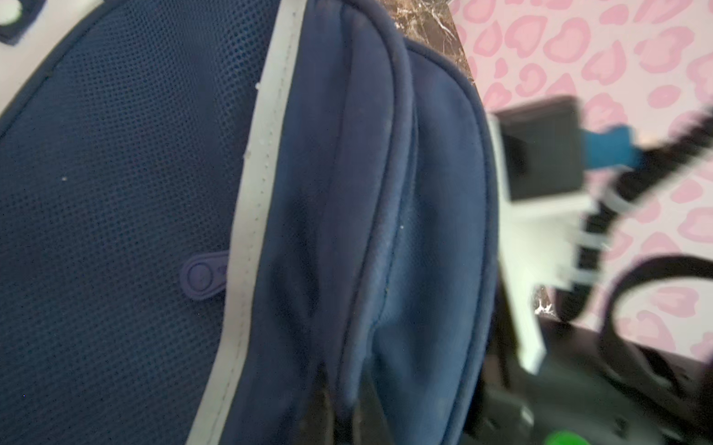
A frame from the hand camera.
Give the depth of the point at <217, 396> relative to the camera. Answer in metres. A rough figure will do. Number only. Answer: 0.11
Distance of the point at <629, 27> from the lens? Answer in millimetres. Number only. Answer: 523
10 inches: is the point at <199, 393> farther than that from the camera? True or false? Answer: false
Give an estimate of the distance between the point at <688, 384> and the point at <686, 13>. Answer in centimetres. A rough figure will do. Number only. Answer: 63
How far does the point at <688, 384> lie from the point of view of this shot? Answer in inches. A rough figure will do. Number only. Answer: 5
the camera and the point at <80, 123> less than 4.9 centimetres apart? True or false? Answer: false
